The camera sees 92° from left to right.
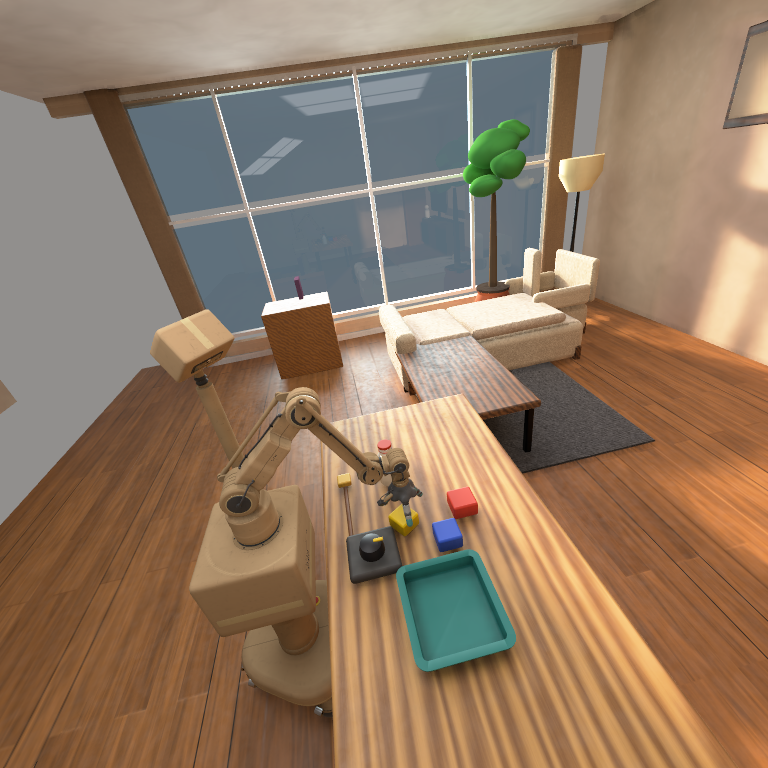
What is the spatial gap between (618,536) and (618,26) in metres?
5.240

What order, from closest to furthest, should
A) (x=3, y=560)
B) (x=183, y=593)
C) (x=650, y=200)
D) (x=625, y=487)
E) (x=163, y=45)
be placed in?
(x=183, y=593), (x=625, y=487), (x=3, y=560), (x=163, y=45), (x=650, y=200)

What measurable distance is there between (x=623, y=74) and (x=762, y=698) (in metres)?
5.434

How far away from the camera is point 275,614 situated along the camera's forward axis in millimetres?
1230

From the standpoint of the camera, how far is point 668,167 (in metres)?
3.757

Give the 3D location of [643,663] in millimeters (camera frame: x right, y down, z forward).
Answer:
(661, 712, 936)

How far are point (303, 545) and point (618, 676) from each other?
96.1 centimetres

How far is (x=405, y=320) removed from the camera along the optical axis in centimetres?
406.2

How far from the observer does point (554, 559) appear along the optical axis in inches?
47.36

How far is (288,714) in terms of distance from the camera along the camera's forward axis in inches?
62.28

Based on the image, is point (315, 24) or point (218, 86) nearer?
point (315, 24)

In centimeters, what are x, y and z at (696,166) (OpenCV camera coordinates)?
(296.6, -206.4, 348.6)

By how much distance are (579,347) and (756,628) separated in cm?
258.5

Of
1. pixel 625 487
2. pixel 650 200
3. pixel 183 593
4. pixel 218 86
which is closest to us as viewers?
pixel 183 593

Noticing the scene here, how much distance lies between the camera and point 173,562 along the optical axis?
7.676 ft

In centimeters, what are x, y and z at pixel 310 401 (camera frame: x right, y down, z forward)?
(-20.9, 5.0, 104.7)

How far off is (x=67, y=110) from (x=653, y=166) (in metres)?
5.966

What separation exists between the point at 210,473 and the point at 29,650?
1.359m

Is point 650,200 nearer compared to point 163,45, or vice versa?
point 163,45

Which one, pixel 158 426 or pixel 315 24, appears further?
pixel 158 426

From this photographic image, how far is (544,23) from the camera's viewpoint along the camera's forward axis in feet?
12.127

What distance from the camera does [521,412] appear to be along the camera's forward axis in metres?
3.137

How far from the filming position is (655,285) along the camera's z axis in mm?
4199
